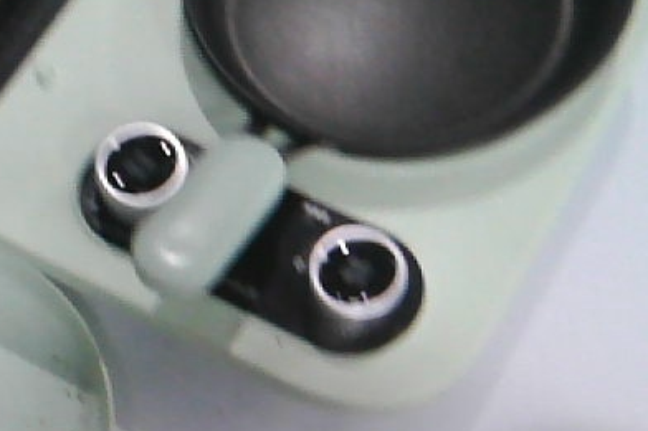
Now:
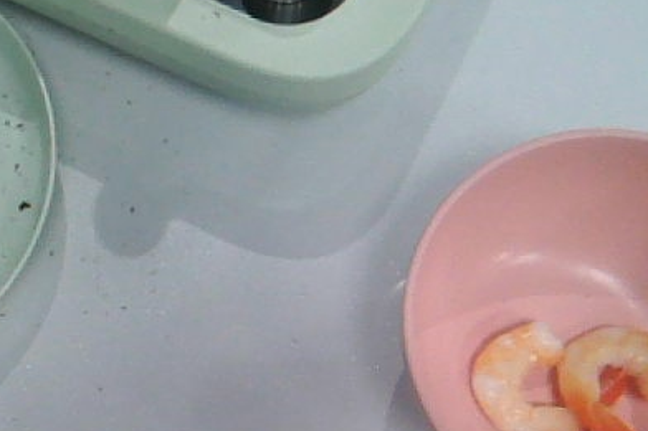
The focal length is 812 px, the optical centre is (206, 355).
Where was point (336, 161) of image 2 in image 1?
out of view
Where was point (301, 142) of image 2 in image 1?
[352, 419]
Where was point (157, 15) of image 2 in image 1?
[221, 341]
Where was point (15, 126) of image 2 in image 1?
[74, 396]
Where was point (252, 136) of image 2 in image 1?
[303, 410]
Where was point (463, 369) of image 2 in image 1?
out of view
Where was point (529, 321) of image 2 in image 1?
out of view
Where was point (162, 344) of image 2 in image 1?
out of view
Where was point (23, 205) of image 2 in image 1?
out of view
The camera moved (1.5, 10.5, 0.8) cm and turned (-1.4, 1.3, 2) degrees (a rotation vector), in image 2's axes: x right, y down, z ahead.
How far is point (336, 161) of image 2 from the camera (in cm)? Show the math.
In image 1: out of view, so can't triangulate
Depth ≈ 33.6 cm
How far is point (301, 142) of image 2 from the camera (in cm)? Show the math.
In image 1: (352, 419)
Lens distortion: small
With the camera's turn undone = (352, 419) rotated by (1.4, -1.3, -2) degrees = (335, 394)
Shift in y = 394 - 142 = 252 px
Pixels from centre = 394 - 355 = 39 px
Depth = (focal length × move down - pixels from centre × move ahead) / shift = (812 × 10.5 - 39 × 0.8) / 252 = (8526 - 31.2) / 252 = 8494.8 / 252 = 33.7 cm
